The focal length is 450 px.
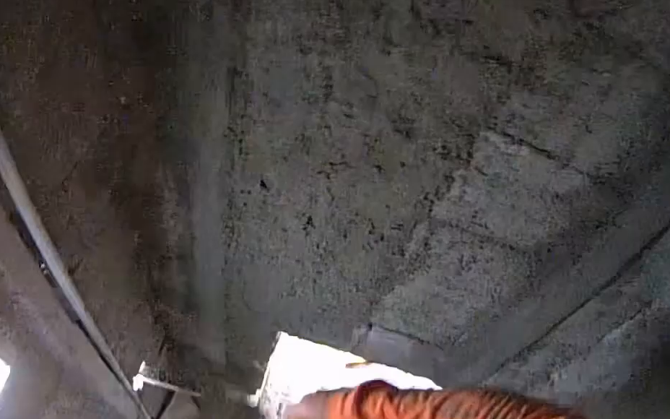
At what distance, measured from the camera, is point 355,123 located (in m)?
0.626

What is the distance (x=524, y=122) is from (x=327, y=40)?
283 mm

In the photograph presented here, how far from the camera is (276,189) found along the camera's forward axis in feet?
2.523

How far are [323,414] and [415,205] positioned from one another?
1.209 feet

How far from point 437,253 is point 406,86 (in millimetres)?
351

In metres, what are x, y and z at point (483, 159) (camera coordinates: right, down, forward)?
(0.220, -0.074, 0.625)

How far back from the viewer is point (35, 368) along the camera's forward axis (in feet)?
2.157

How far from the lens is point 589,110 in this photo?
529 millimetres

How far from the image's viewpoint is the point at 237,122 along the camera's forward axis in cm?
67.4

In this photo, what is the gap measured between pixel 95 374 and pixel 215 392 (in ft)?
2.018

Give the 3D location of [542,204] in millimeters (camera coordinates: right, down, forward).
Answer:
(338, -12, 660)

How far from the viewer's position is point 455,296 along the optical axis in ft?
2.902

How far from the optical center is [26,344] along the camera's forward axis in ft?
1.992

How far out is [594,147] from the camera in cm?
56.1

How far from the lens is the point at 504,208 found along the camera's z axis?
68.7cm

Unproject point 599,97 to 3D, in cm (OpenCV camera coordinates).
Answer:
(36.7, -15.3, 51.4)
